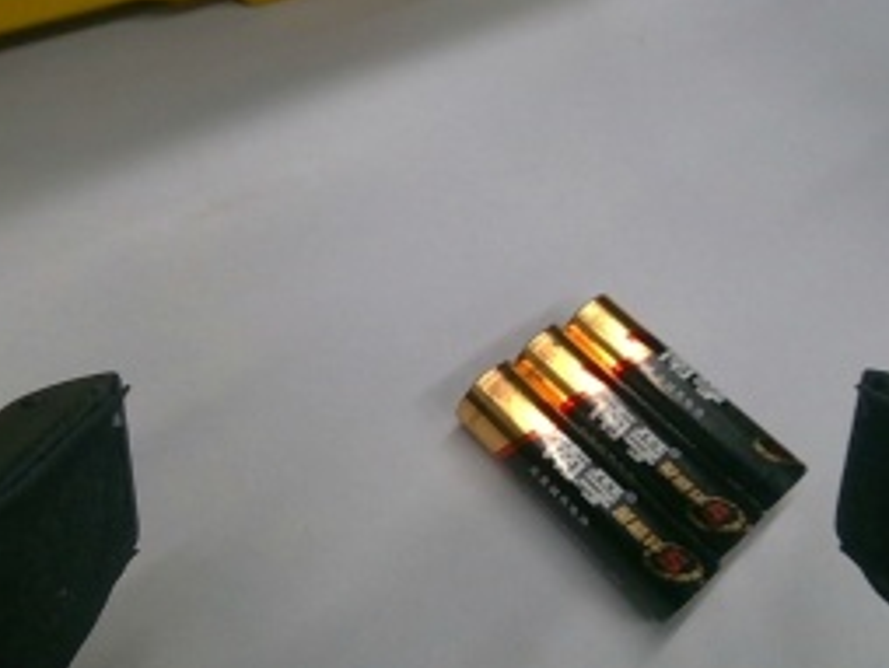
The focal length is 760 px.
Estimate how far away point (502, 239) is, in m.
0.171
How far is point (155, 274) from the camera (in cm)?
14.9
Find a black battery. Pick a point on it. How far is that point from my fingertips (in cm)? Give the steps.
Where the fingertips would meet: pixel (475, 400), depth ≈ 11.2 cm
Black battery: pixel (659, 470), depth ≈ 13.1 cm
Ahead = object depth - fingertip depth = 13.1 - 11.2 = 1.9 cm
Right of the fingertips ≈ 3.4 cm
Down from the fingertips ≈ 1.3 cm
Total distance = sqrt(ahead^2 + right^2 + down^2) = sqrt(1.9^2 + 3.4^2 + 1.3^2) = 4.1 cm
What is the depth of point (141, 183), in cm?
16.3
